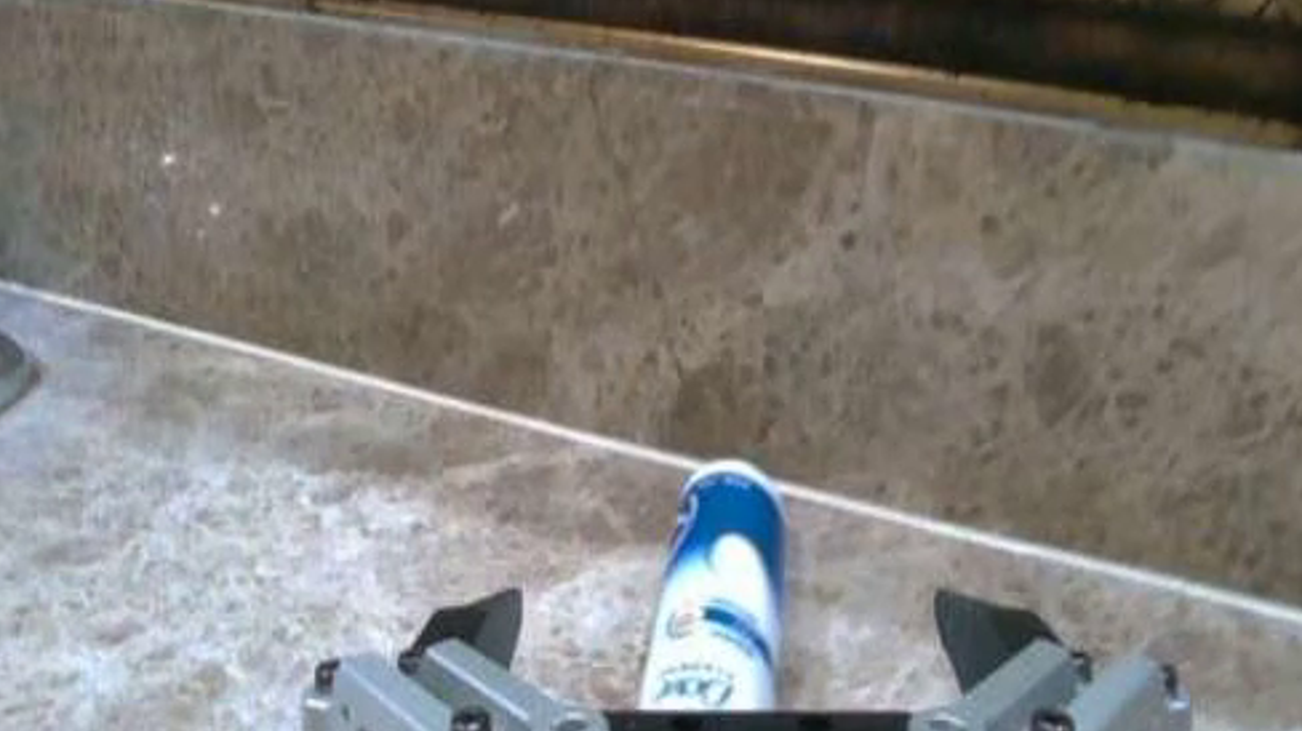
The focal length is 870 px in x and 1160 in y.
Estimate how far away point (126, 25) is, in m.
0.373
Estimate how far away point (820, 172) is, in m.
0.306
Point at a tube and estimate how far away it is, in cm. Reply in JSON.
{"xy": [716, 585], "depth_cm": 25.6}
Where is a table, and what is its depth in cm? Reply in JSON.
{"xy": [225, 532], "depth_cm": 32.5}
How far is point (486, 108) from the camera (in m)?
0.336
